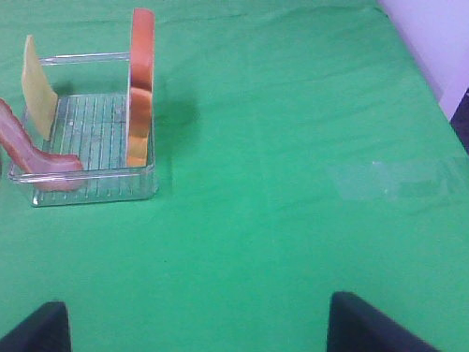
1. If air were blown at the bacon strip at (x=8, y=131) from the photo's middle outward, which way would the bacon strip at (x=8, y=131) be pushed, left or right?
Left
2. If the gripper moved sideways into the bacon strip at (x=8, y=131), which side of the gripper, left or right, would trail behind the contact, as the camera sees it?
Right
